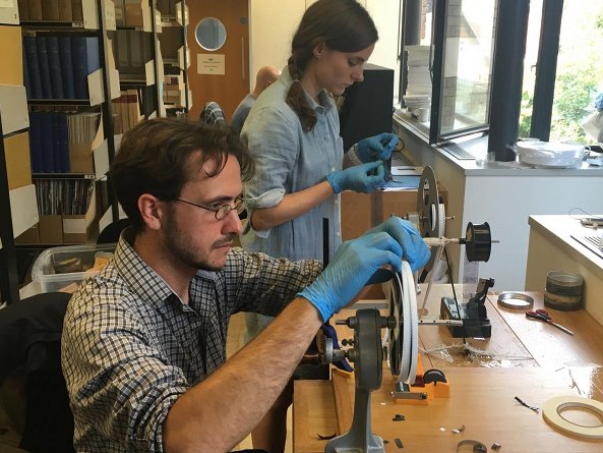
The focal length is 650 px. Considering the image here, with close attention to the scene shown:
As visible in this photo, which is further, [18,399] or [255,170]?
[255,170]

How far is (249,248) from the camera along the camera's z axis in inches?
76.8

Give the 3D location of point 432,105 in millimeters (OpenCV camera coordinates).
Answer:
(727, -670, 3562)

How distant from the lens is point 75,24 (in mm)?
3162

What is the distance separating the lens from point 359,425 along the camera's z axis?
3.78ft

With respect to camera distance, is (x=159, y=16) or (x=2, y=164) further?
(x=159, y=16)

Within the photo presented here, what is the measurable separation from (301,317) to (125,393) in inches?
12.1

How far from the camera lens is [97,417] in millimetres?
1015

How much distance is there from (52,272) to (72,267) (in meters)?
0.07

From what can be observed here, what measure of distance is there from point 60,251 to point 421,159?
2.31 meters

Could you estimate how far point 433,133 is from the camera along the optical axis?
11.7ft

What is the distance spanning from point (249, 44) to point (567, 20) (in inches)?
148

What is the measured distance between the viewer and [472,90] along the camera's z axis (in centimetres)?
386

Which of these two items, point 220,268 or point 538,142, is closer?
point 220,268

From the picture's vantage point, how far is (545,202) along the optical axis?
2.82m

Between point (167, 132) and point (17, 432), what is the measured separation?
608 millimetres

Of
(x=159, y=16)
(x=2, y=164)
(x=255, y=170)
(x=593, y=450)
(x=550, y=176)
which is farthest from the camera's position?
(x=159, y=16)

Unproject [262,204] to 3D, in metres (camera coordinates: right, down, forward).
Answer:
(-0.11, -0.06, 1.79)

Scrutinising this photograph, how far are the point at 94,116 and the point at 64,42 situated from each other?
371 millimetres

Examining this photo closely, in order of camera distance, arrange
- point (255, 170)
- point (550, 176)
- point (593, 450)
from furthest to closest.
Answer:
point (550, 176)
point (255, 170)
point (593, 450)

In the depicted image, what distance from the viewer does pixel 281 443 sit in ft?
6.12

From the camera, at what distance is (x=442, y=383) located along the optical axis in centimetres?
135

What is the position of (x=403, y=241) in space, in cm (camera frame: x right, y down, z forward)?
(21, 3, 130)
